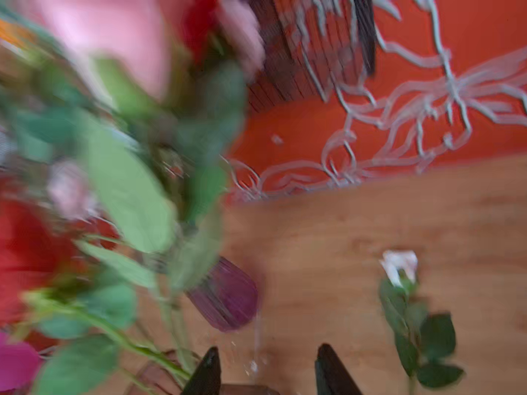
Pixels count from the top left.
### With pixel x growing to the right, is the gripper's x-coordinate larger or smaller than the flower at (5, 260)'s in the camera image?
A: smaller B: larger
B

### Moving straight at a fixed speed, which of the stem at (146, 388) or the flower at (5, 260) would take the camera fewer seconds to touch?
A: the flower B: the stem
A

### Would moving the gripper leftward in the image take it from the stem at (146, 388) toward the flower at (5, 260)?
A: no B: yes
B

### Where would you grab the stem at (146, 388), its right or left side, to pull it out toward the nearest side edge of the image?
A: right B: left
B

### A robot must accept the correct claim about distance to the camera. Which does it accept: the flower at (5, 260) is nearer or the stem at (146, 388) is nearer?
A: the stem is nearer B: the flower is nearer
B

